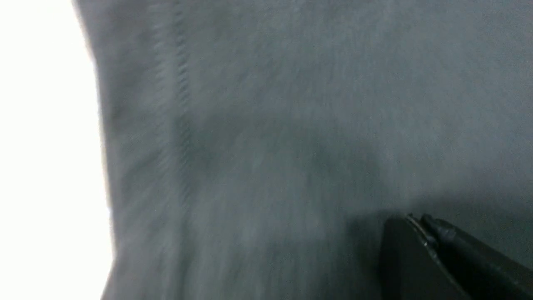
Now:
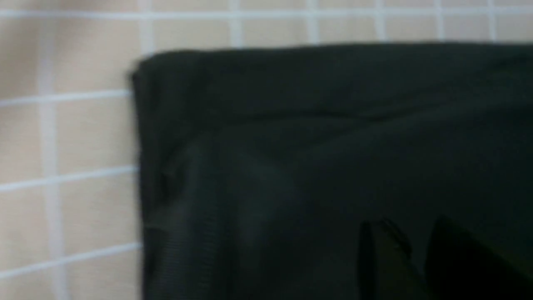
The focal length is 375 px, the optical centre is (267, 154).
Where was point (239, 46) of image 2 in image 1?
out of view
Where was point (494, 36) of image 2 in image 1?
out of view
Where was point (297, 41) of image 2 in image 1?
out of view
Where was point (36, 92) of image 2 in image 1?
out of view
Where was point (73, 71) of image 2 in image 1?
out of view
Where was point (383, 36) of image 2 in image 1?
out of view
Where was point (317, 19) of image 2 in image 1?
out of view
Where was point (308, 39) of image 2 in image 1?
out of view
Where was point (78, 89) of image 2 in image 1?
out of view
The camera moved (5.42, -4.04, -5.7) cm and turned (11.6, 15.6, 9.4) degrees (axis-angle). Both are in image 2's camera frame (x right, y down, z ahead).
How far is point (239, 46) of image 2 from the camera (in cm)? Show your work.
Same point in image 1: out of view, so can't triangulate
Depth ≈ 21.1 cm
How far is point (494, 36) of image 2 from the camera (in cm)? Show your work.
Same point in image 1: out of view, so can't triangulate
Depth ≈ 27.2 cm
